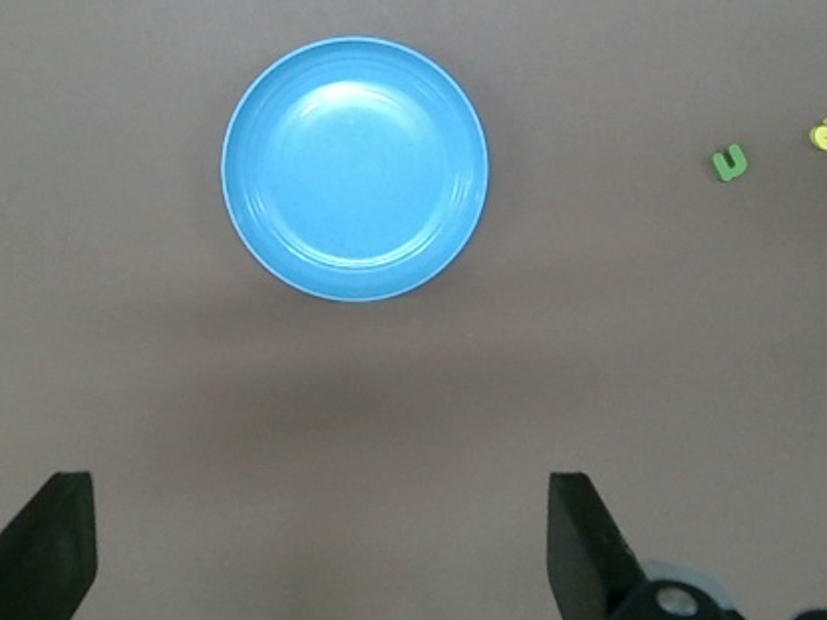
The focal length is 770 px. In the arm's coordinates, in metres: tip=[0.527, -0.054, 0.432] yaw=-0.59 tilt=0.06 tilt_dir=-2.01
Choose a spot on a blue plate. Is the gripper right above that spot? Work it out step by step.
Blue plate: at (354, 167)
Going straight down, the gripper lands at: (353, 195)
Error right in the image ≈ 0.001 m
Error up in the image ≈ 0.021 m
Image right, in the arm's axes = (cos(yaw), sin(yaw)) = (cos(-0.59), sin(-0.59)) = (0.831, -0.556)
Image up, in the arm's axes = (-sin(yaw), cos(yaw)) = (0.556, 0.831)
Move = error right * image right + error up * image up = 0.001 * (0.831, -0.556) + 0.021 * (0.556, 0.831) = (0.013, 0.017) m
Target = tip + move = (0.527, -0.054) + (0.013, 0.017) = (0.540, -0.037) m
Distance to move = sqrt(0.013^2 + 0.017^2) = 0.021 m
Lined up (within 0.02 m)? 0.021 >= 0.02, so no
